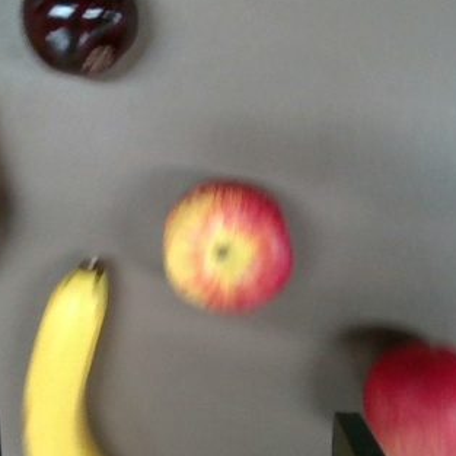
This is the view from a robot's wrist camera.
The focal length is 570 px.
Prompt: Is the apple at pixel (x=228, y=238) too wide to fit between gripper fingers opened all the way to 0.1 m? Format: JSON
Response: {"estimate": false}

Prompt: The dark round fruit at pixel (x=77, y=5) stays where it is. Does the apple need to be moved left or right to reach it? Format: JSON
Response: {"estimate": "left"}

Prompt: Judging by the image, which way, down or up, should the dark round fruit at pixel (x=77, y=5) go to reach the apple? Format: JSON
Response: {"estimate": "down"}

